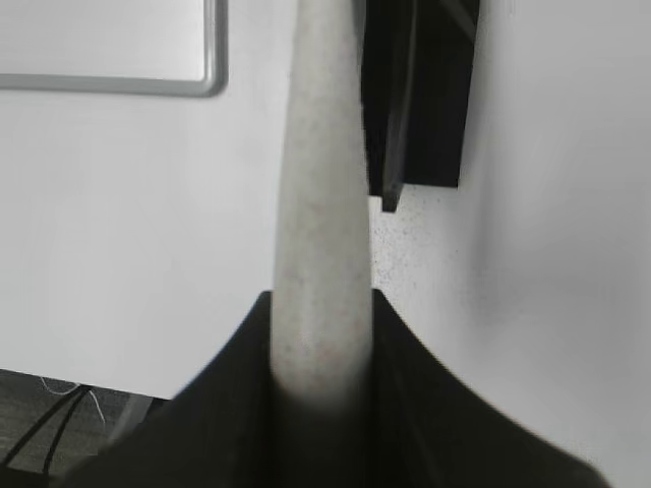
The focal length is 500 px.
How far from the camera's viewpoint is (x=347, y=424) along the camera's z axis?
3.19 inches

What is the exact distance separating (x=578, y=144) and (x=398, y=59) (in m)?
0.152

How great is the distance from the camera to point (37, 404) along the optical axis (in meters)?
1.280

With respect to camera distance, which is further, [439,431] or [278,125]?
[278,125]

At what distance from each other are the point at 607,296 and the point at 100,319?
31.4 centimetres

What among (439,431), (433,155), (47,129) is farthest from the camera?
(47,129)

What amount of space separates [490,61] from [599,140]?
0.070 metres

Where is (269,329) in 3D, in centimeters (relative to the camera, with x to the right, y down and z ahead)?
(-1.1, 2.0, 9.6)

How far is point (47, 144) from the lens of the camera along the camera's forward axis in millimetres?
319

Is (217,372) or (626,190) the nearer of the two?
(217,372)

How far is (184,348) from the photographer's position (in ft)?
1.085

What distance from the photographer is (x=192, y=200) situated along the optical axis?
12.18 inches

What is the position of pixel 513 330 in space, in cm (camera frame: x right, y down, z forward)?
(10.7, 6.1, 29.0)

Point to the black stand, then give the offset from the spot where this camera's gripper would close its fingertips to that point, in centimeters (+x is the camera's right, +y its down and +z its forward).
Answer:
(422, 92), offset (5.2, -9.7, 14.7)

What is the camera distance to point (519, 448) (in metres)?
0.061

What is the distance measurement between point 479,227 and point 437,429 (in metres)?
0.229

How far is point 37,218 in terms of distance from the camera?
33.2 cm

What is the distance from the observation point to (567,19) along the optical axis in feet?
0.832
